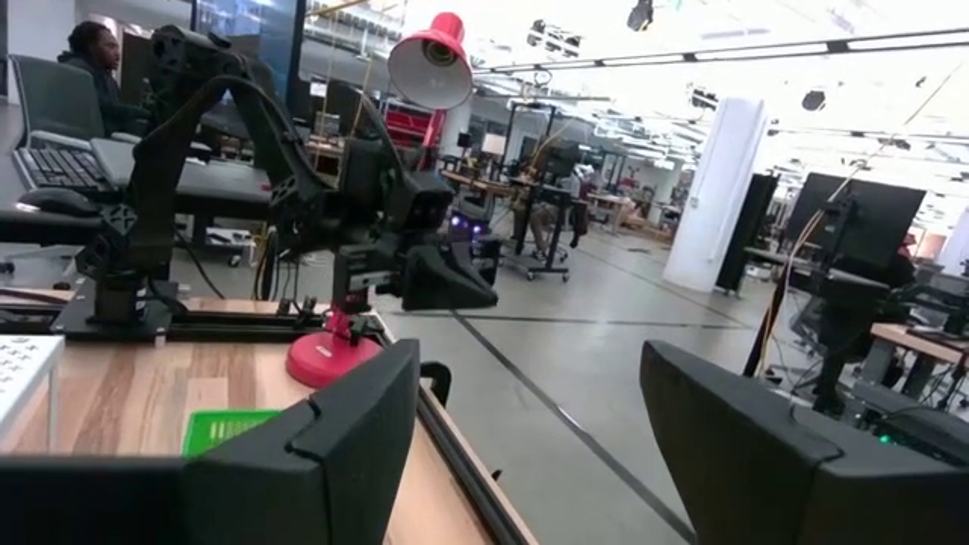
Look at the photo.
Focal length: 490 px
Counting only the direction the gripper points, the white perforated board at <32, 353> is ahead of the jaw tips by 0.225 metres.
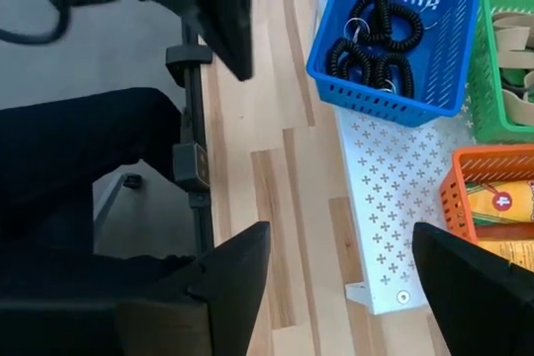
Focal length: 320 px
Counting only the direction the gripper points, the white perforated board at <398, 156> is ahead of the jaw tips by 0.167 metres.
